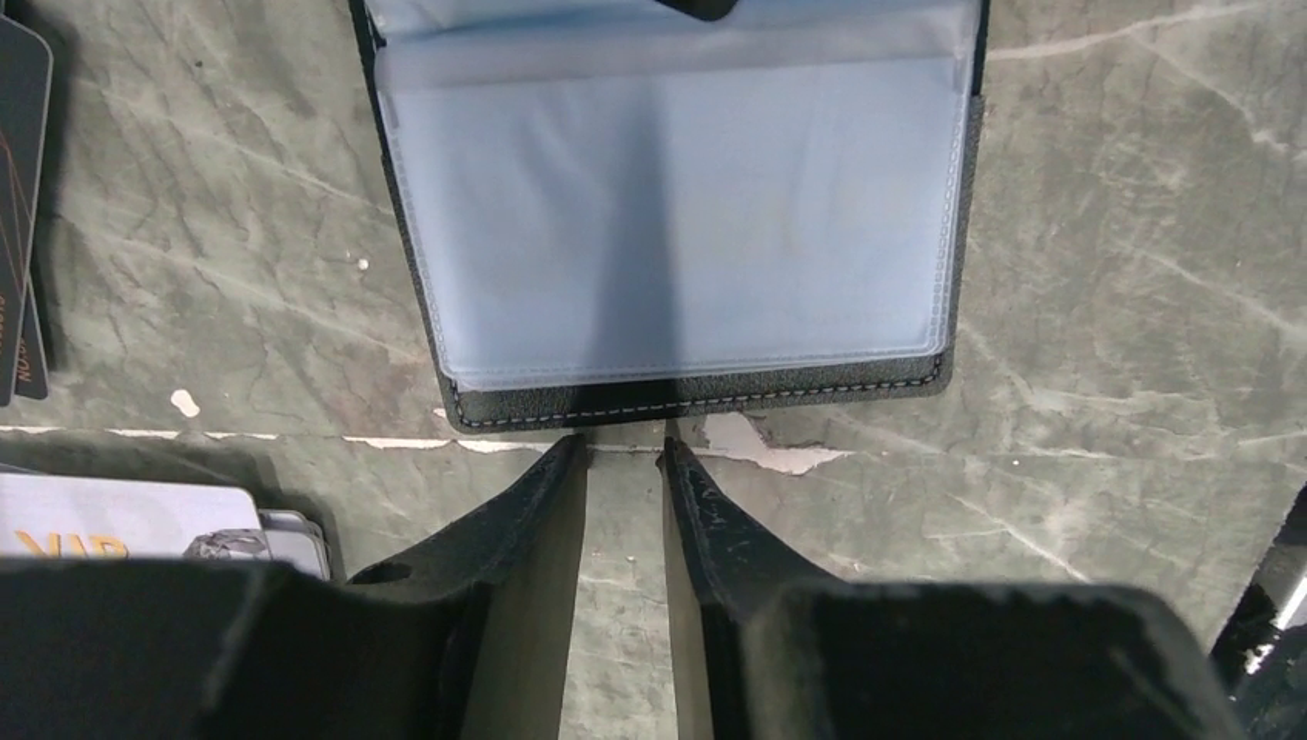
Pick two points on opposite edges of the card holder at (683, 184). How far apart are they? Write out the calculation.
Actual size ≈ 9.9 cm
Opposite edges: (398, 215), (965, 215)
Apparent size = 965 - 398 = 567 px
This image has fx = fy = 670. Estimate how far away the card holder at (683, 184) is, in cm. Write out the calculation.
Distance from the camera = focal length * actual size / apparent size = 670 * 9.9 / 567 = 11.7 cm
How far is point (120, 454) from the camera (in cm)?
16.2
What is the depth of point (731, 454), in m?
0.152
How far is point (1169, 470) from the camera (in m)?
0.148
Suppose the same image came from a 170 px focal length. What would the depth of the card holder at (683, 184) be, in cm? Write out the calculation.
Distance from the camera = focal length * actual size / apparent size = 170 * 9.9 / 567 = 3.0 cm
